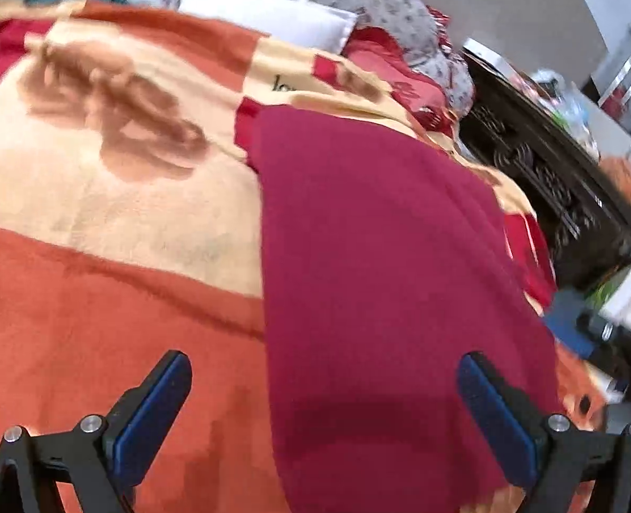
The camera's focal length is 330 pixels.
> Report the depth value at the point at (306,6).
approx. 58.2 centimetres
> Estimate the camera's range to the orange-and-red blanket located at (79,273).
approx. 13.1 centimetres
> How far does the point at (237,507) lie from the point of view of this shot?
approx. 10.8 centimetres
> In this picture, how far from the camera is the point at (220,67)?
approx. 33.9 centimetres
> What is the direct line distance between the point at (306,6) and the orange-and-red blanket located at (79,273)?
approx. 74.0 centimetres
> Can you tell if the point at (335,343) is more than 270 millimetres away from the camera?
no
